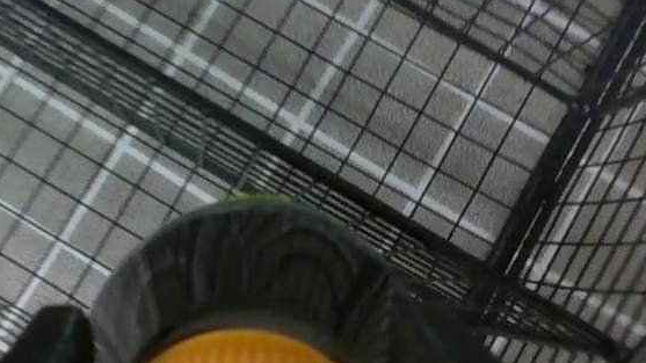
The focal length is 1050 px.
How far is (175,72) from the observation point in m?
0.381

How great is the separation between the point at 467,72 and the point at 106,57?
13.2 cm

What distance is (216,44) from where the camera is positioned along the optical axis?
15.06 inches

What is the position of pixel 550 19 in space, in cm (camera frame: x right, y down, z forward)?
(8.3, -6.0, 39.5)

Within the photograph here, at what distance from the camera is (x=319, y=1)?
38.9 cm

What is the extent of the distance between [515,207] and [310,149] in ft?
0.245

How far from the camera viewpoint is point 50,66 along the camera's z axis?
14.70 inches

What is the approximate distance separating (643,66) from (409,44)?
84 millimetres

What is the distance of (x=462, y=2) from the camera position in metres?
0.392

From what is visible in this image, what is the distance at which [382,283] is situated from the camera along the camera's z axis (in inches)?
5.10

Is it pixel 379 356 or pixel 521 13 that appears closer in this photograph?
pixel 379 356

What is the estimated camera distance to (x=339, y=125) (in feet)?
1.256

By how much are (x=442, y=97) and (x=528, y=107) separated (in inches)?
1.21

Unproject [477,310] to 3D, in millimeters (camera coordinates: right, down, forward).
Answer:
(47, 39, 335)

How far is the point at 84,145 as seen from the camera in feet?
1.226

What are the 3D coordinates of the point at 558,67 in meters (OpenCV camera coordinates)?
(0.085, -0.042, 0.393)

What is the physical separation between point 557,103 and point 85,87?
171mm

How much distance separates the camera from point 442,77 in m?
0.388

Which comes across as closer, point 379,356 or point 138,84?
point 379,356
